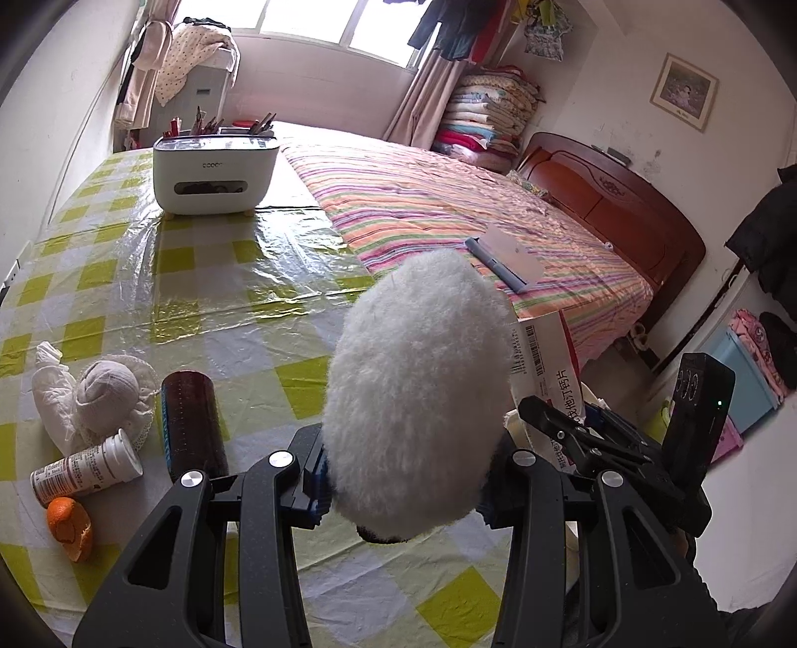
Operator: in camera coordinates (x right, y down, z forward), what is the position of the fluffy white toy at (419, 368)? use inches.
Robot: (0.2, 0.4, 3.0)
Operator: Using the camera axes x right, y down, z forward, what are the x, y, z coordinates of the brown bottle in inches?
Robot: (-5.0, 2.5, 5.8)
